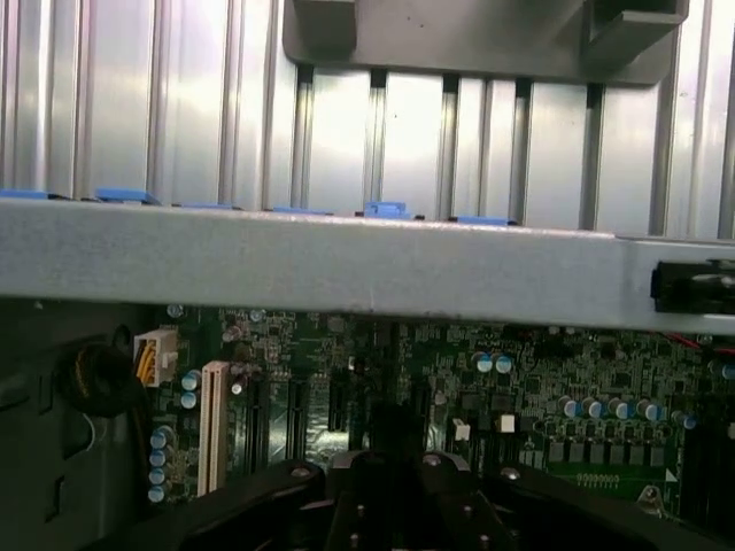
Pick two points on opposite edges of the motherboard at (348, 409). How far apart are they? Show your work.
True size ~ 27.3 cm
Edges: (153, 406), (692, 415)
Size in the image = sqrt((692 - 153)**2 + (415 - 406)**2) = 539 px
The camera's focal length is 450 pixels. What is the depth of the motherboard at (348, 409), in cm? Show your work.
Depth = focal length * true size / size in the image = 450 * 27.3 / 539 = 22.8 cm
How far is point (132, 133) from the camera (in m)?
0.24
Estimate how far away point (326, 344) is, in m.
0.23
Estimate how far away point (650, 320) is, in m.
0.08
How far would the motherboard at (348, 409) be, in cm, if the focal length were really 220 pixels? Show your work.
Depth = focal length * true size / size in the image = 220 * 27.3 / 539 = 11.1 cm
